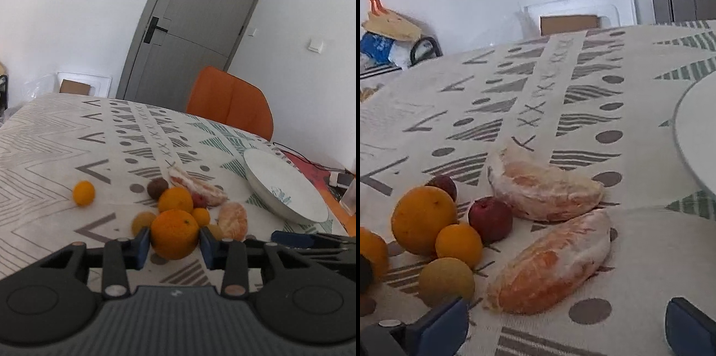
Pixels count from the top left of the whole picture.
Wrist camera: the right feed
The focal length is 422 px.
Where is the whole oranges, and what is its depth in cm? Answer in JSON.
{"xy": [425, 219], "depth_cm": 21.4}
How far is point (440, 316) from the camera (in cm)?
11.4
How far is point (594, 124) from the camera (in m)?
0.30
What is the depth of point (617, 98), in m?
0.33
